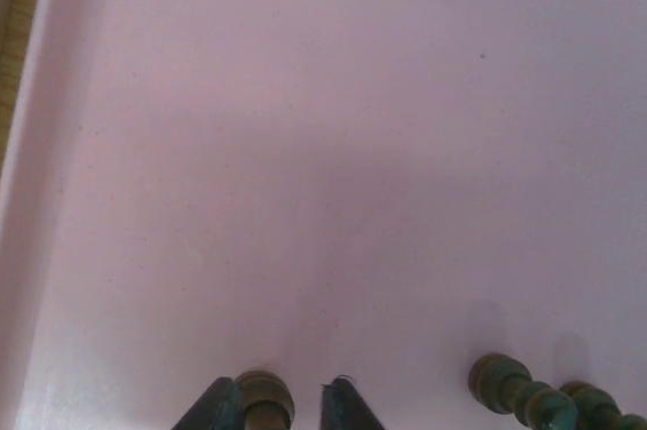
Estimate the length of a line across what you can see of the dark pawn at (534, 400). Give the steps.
Real size ~ 2.8 cm
Edges: (471, 369), (575, 421)
Size in the image = sqrt((575 - 471)**2 + (421 - 369)**2) = 116 px
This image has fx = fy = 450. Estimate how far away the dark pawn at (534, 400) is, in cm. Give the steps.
Distance = focal length * real size / size in the image = 450 * 2.8 / 116 = 10.9 cm
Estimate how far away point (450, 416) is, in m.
0.13
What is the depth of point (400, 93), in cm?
11.9
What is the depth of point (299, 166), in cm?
11.7
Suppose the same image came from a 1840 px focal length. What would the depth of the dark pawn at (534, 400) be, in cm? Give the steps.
Distance = focal length * real size / size in the image = 1840 * 2.8 / 116 = 44.4 cm
